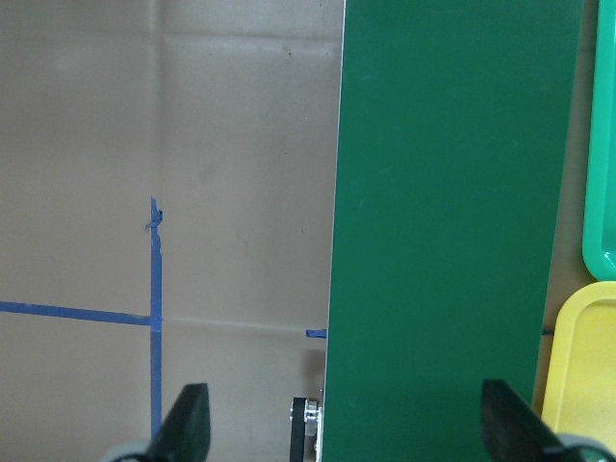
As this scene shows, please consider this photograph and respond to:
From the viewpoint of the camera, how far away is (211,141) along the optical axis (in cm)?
37.8

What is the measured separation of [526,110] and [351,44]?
0.120 m

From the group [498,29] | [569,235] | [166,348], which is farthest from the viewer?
[166,348]

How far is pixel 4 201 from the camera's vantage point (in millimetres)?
402

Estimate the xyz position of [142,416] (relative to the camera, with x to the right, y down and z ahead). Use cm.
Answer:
(-16.3, 18.0, 42.3)

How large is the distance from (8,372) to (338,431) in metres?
0.330

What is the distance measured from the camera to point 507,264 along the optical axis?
0.994 feet

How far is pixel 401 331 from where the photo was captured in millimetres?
316

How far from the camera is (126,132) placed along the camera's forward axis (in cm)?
38.3

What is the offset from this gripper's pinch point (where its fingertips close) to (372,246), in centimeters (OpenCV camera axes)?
(3.0, -4.7, 14.8)

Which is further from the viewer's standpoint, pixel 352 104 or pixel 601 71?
pixel 601 71

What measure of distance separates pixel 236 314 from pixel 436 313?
0.589 ft

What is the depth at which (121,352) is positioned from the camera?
0.415 meters

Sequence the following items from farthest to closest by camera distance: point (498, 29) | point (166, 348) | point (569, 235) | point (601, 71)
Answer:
point (166, 348), point (569, 235), point (601, 71), point (498, 29)

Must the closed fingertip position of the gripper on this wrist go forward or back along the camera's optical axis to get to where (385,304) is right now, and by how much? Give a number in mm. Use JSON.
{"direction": "forward", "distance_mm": 154}

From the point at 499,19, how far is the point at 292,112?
6.51 inches

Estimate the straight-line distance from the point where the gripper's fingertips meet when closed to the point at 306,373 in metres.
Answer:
0.254

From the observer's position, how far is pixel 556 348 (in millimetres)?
351

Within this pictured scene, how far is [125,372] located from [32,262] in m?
0.133

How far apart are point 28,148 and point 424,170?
1.124 ft

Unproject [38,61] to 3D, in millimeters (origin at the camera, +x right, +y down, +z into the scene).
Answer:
(-237, -144, 380)

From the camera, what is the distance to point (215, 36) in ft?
1.196

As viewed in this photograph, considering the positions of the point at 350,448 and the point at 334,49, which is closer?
the point at 350,448

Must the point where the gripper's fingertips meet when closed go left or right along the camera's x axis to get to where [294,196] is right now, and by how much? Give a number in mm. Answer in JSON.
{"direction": "left", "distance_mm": 28}

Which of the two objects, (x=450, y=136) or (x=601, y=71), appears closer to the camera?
(x=450, y=136)

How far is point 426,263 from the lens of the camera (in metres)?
0.307

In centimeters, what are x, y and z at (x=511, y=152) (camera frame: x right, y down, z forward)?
(13.0, -4.9, 29.1)
